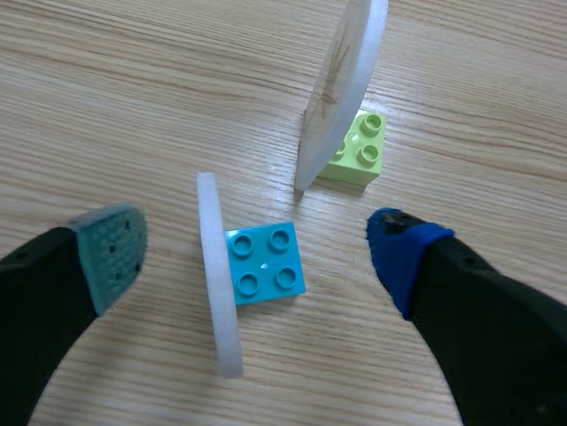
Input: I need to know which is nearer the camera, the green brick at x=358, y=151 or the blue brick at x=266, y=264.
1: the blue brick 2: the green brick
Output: 1
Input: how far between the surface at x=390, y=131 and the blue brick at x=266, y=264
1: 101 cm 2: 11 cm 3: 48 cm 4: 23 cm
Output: 2
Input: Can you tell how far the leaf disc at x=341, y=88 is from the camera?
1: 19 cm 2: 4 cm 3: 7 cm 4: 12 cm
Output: 4
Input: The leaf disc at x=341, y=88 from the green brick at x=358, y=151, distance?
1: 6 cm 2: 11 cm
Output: 1
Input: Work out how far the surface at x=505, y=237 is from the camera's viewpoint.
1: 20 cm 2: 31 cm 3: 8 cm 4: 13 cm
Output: 1
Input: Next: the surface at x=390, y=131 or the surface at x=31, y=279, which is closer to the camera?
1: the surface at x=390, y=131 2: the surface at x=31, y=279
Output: 2
